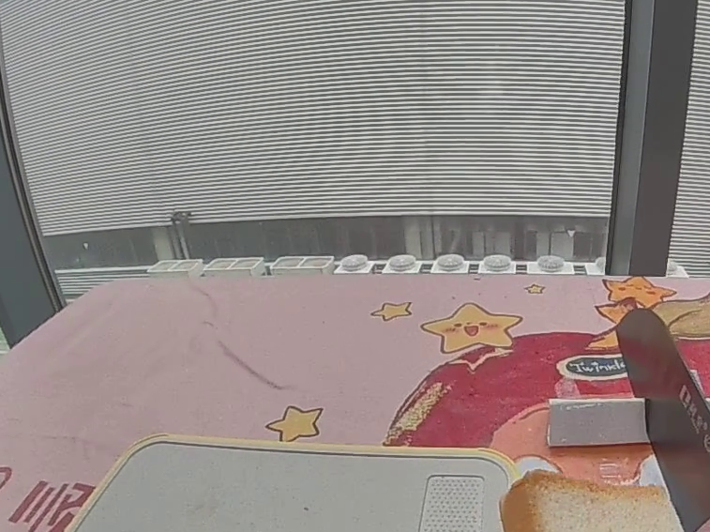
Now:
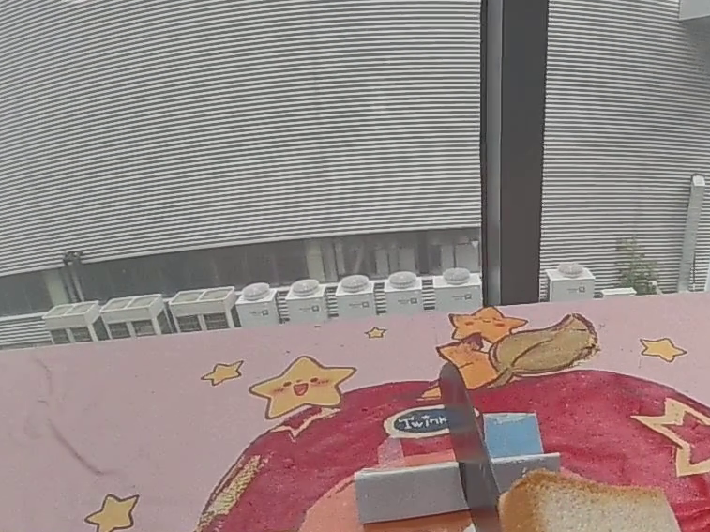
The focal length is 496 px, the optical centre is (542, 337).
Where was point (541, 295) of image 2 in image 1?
[671, 277]
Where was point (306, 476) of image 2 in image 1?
[489, 403]
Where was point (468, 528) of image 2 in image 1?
[649, 458]
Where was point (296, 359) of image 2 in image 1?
[463, 305]
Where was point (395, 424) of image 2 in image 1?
[567, 367]
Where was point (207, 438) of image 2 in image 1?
[386, 365]
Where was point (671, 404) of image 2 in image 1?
out of view
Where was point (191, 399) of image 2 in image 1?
[364, 331]
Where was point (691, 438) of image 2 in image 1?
out of view
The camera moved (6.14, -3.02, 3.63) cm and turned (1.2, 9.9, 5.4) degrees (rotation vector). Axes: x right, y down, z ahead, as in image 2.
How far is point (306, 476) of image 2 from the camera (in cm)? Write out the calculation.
In image 1: (489, 403)
Lens distortion: too large to triangulate
Depth ≈ 29.7 cm
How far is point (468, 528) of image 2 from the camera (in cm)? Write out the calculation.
In image 1: (649, 458)
Lens distortion: too large to triangulate
Depth ≈ 26.7 cm
